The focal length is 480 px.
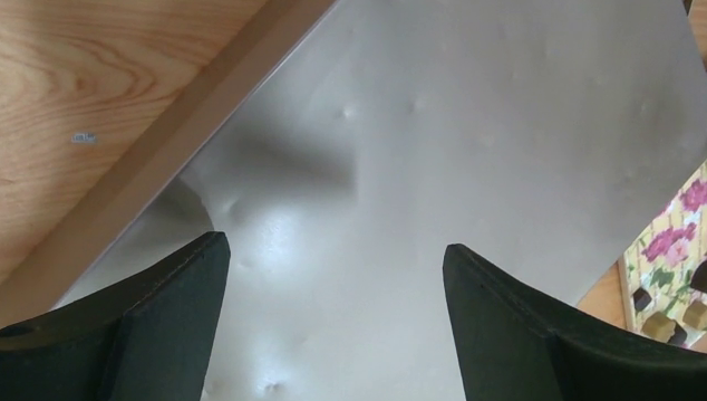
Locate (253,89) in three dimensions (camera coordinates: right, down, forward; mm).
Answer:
(-30, -33, 143)

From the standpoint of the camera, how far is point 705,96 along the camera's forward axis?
240 mm

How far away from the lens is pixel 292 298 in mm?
176

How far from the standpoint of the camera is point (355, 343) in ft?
0.649

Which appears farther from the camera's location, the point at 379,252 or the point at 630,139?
the point at 630,139

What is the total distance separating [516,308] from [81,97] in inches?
6.78

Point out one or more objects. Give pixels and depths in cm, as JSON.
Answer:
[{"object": "dented metal tin", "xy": [480, 83], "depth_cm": 17.9}]

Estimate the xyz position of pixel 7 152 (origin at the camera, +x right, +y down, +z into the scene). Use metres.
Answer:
(-0.131, -0.018, 0.175)

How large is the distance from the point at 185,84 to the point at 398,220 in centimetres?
10.4

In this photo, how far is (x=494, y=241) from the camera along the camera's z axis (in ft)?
0.700

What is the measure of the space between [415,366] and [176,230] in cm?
12.8

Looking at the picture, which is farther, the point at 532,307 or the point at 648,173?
the point at 648,173

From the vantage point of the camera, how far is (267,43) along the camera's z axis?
15.7 centimetres

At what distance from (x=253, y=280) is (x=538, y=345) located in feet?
0.351

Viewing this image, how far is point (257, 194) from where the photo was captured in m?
0.154

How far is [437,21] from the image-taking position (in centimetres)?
16.2

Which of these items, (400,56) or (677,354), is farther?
(400,56)

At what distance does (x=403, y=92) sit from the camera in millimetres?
165
